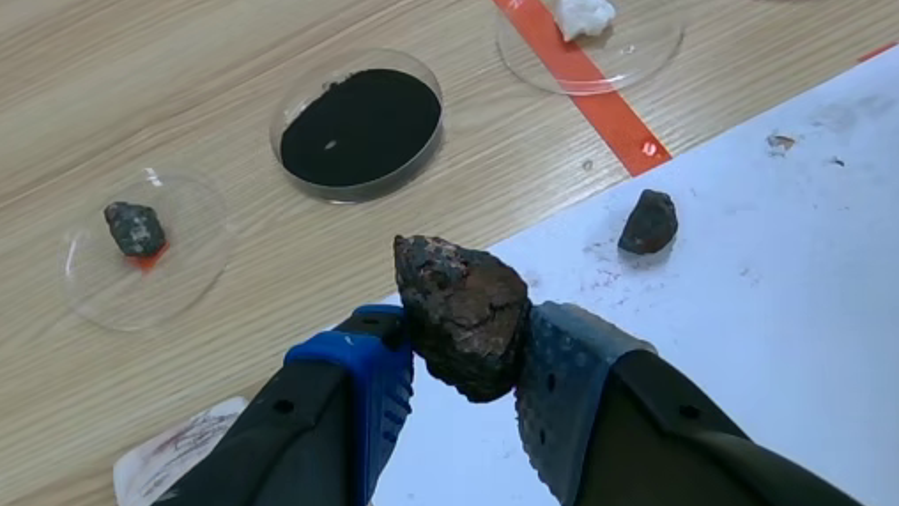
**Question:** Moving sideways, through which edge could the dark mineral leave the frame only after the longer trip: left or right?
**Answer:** left

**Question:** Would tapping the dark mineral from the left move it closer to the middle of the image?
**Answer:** no

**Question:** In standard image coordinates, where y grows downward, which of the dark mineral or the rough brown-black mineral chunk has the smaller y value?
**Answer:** the dark mineral

